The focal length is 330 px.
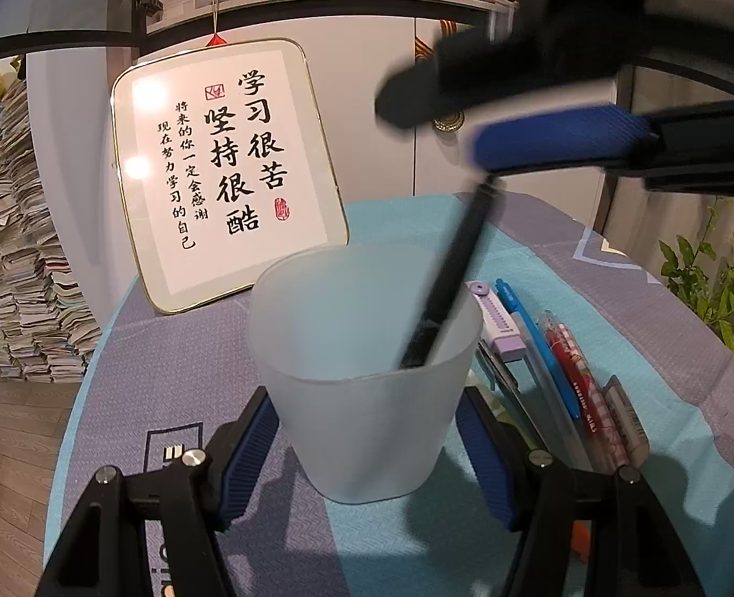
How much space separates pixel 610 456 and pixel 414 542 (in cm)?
11.6

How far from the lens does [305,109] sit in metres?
0.27

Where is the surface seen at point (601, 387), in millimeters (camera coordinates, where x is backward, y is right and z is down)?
(-171, 157, 58)

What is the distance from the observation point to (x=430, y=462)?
0.395 feet

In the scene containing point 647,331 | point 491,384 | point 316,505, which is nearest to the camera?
point 316,505

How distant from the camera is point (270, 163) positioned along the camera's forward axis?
264 millimetres

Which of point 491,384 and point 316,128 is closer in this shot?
point 491,384

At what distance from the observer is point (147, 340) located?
218mm

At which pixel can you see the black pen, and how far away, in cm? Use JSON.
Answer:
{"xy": [445, 297], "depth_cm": 8.2}

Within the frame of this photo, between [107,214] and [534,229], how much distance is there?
0.72m

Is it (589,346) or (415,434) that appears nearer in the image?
(415,434)

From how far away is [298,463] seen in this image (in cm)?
14.7

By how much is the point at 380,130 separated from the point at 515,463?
0.59m

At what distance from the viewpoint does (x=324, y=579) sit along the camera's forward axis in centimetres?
9.8

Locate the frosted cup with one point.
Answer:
[365,372]

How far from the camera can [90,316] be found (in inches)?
25.96

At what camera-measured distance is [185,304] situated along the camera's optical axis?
24.5 cm

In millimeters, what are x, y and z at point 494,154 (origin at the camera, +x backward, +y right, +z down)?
(-78, 34, -40)

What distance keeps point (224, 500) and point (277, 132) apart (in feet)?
0.94
